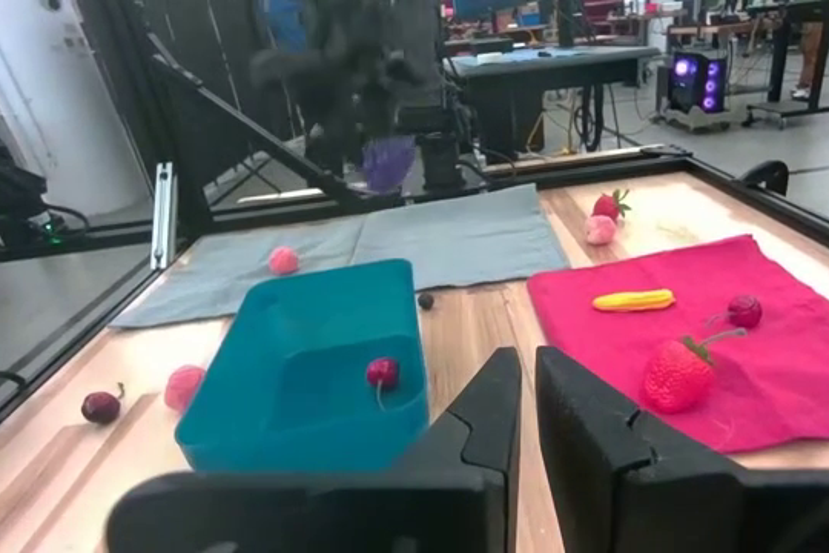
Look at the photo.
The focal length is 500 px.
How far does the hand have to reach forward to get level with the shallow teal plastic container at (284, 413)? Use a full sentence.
The axial distance from the jaws to the shallow teal plastic container at (284, 413) is 19.5 cm.
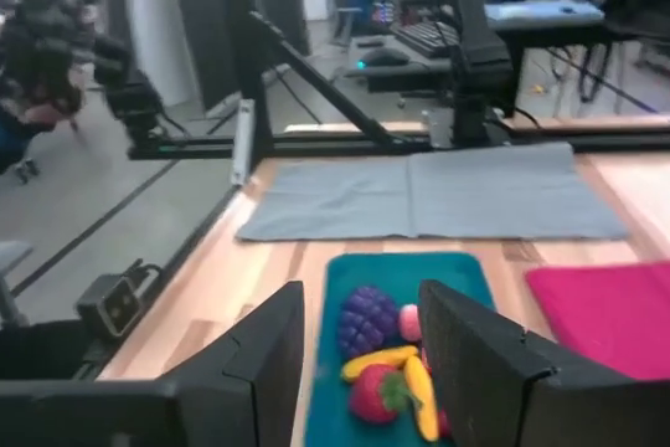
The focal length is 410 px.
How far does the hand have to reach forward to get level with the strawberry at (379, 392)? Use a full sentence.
The axial distance from the jaws to the strawberry at (379, 392) is 11.7 cm.
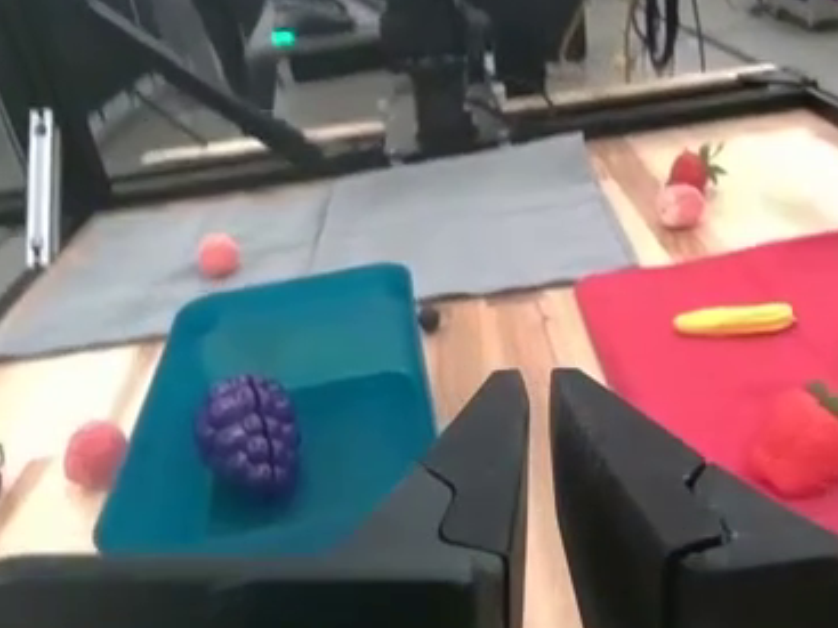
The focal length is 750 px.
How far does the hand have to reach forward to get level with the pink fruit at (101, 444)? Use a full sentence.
The axial distance from the jaws to the pink fruit at (101, 444) is 22.0 cm.
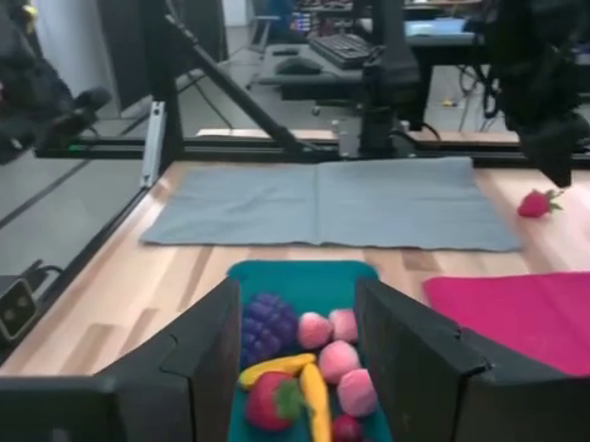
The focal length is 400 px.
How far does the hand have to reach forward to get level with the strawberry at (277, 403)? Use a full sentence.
The axial distance from the jaws to the strawberry at (277, 403) is 11.1 cm.
